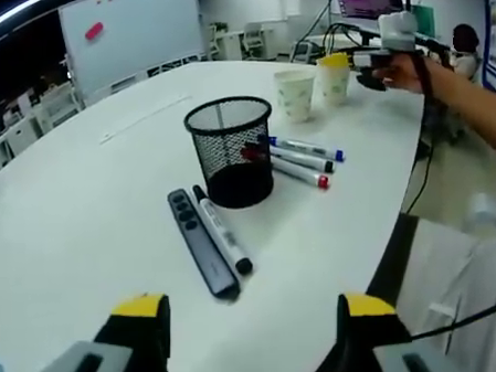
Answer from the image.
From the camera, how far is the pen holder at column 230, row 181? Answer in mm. approximately 236 mm
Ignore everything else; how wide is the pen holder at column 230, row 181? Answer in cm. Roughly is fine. approximately 7 cm
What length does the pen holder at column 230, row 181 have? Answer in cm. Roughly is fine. approximately 13 cm
